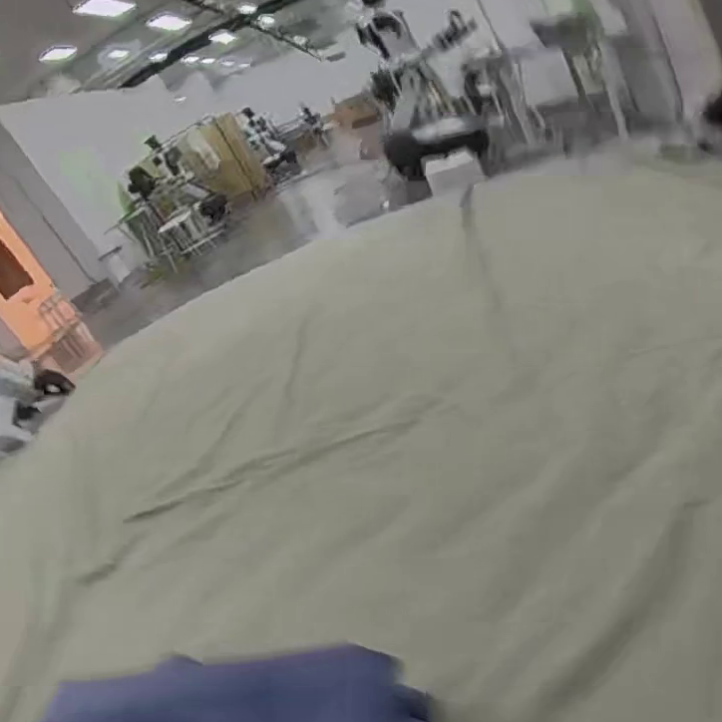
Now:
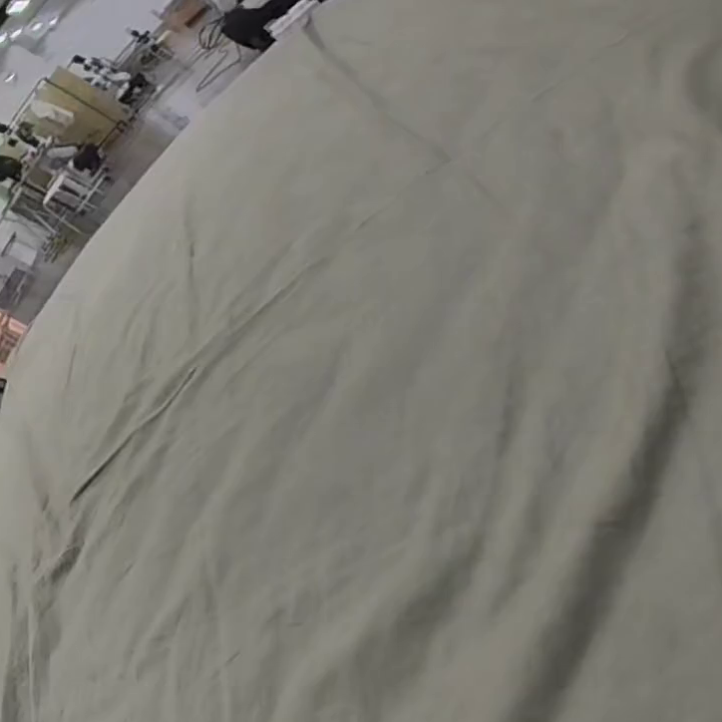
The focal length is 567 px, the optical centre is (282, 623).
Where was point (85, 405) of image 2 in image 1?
[157, 446]
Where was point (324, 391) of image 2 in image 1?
[381, 527]
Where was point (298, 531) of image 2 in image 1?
[328, 623]
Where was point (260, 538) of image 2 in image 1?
[295, 617]
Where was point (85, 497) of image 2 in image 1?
[135, 525]
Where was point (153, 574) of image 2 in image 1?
[187, 613]
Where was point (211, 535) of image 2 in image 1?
[252, 600]
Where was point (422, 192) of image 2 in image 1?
[507, 401]
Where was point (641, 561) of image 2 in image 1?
[570, 718]
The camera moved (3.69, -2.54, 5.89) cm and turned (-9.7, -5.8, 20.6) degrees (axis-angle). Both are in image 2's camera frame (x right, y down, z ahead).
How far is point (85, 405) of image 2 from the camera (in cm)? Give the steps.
Match in image 1: (157, 446)
Lens distortion: too large to triangulate
Depth by eye ≈ 49.6 cm
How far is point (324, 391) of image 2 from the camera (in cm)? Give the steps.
Match in image 1: (381, 527)
Lens distortion: too large to triangulate
Depth by eye ≈ 24.5 cm
